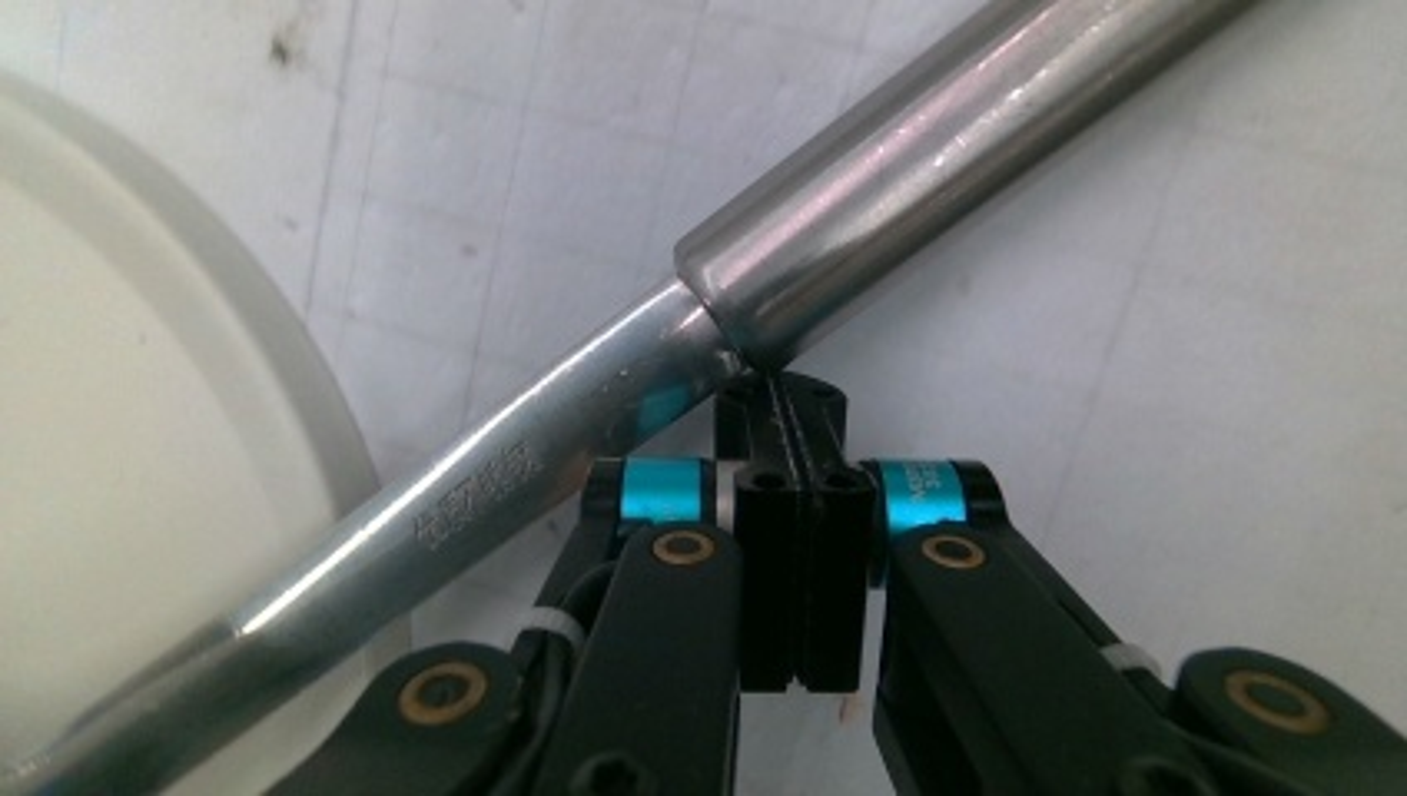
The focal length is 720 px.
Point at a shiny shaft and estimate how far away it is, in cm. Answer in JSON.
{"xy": [993, 97], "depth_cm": 9.5}
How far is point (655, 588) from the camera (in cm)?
6.4
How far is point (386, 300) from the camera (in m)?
0.122
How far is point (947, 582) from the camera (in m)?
0.065
